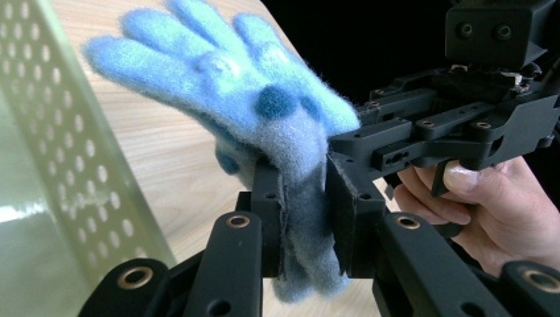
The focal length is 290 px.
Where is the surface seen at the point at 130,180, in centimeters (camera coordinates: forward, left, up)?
(13.6, 7.1, -1.0)

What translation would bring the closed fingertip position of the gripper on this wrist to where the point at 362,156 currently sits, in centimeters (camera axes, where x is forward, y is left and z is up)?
(0.2, -2.3, 0.8)

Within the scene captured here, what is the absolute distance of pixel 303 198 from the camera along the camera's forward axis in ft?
0.284

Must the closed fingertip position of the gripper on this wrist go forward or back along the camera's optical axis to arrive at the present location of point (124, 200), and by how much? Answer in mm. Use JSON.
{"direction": "forward", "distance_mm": 22}

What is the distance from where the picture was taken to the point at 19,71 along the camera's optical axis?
173 millimetres

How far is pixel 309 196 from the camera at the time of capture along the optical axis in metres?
0.087

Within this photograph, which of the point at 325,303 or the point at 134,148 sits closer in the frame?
the point at 134,148

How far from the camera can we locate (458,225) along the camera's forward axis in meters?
0.193

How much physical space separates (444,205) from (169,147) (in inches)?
8.93

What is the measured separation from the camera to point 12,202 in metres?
0.167

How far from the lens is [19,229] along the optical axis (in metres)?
0.163

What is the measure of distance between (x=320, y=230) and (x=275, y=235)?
2.2cm

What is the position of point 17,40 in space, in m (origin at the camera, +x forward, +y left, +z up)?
(0.167, 0.154, 0.070)

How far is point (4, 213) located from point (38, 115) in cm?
5.9

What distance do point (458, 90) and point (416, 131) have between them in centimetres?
5.3

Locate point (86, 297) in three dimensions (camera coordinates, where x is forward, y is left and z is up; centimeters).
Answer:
(16.7, 11.4, -8.2)

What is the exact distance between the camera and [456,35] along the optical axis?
0.169 meters

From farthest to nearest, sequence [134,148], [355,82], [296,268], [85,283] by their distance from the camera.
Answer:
[355,82] → [134,148] → [85,283] → [296,268]

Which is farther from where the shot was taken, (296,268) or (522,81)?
(522,81)

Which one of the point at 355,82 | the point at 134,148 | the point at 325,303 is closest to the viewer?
the point at 134,148

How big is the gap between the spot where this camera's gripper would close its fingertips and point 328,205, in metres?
0.027

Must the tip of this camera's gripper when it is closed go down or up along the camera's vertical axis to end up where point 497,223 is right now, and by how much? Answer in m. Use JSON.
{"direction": "down", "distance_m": 0.033}

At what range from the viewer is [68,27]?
257 mm

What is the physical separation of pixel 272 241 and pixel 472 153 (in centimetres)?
10.5

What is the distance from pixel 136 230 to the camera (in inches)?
5.29

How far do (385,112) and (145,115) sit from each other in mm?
213
